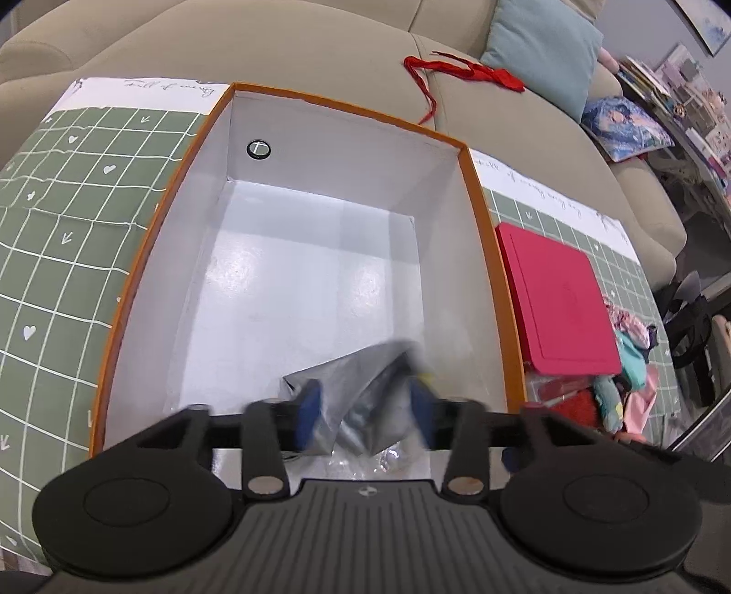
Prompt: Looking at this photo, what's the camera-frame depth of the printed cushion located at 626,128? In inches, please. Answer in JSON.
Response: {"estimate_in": 31.0}

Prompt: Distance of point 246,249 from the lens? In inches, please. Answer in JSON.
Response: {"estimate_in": 11.2}

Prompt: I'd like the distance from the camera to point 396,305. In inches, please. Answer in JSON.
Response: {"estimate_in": 12.2}

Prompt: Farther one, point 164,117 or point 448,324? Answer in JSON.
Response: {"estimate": "point 164,117"}

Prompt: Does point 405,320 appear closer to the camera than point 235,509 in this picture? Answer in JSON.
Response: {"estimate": false}

